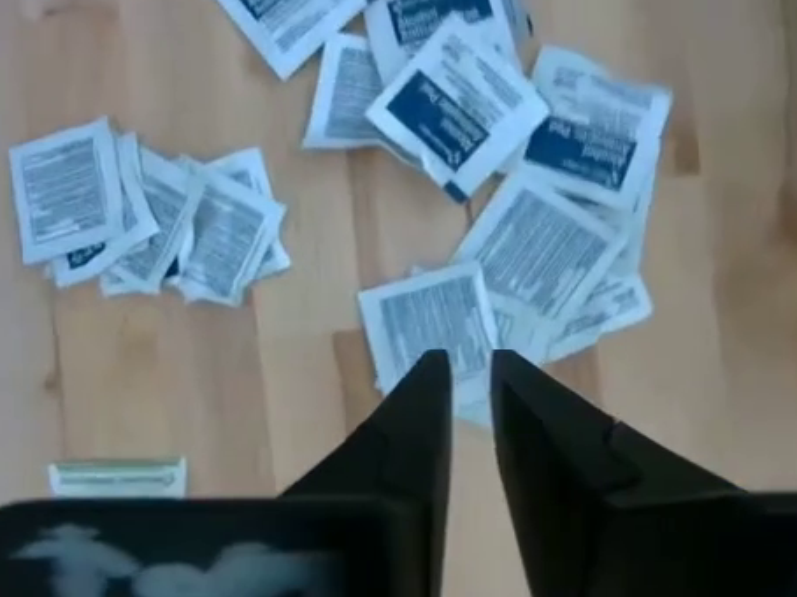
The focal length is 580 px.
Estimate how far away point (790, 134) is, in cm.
20.6
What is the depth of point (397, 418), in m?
0.08
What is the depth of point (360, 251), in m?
0.22
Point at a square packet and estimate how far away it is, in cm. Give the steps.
Position in the image: (473, 164)
Edge pixels: (409, 64), (510, 156)
Size in the image = sqrt((510 - 409)^2 + (156 - 64)^2) = 137 px
True size: about 5.1 cm
Depth = focal length * true size / size in the image = 580 * 5.1 / 137 = 21.6 cm
